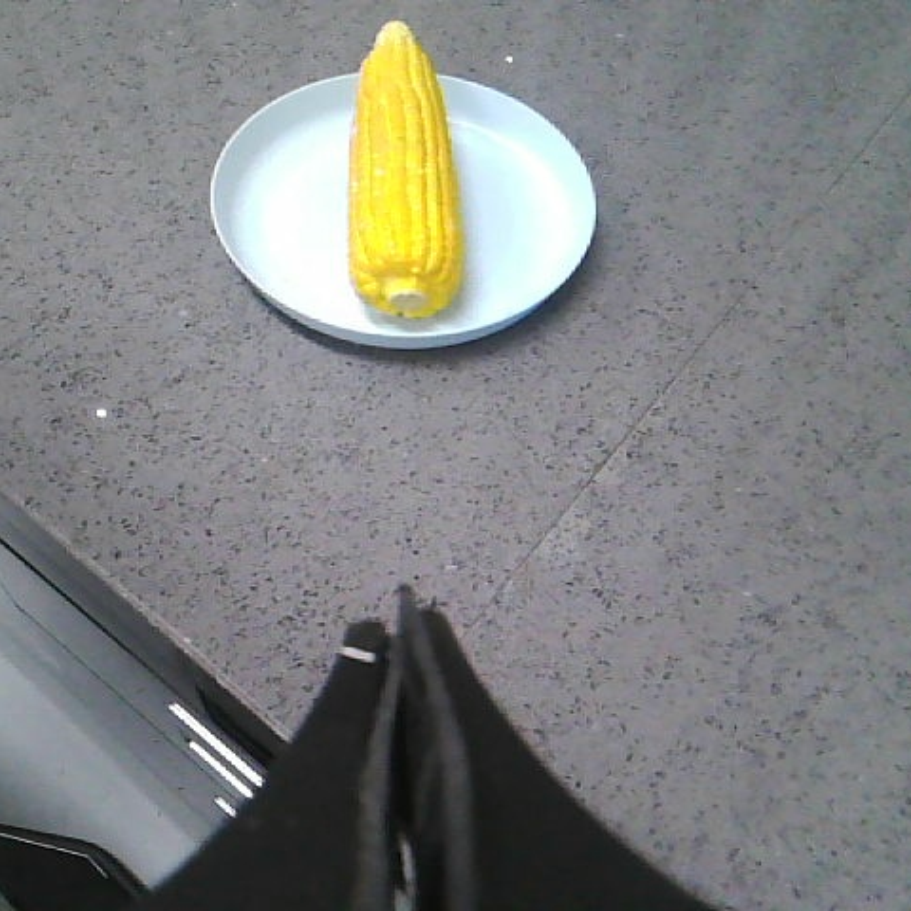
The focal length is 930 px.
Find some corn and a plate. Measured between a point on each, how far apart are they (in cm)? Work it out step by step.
Corn: pixel (405, 219), depth: about 39.9 cm
Plate: pixel (279, 190), depth: about 47.0 cm
Offset across the image: about 6.9 cm
Depth offset = 47.0 - 39.9 = 7.1 cm
Straight-line distance = sqrt(offset across the image^2 + depth offset^2) = sqrt(6.9^2 + 7.1^2) = 9.9 cm
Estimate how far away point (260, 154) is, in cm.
47.5
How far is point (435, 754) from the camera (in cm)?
8.2
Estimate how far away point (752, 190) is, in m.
0.49
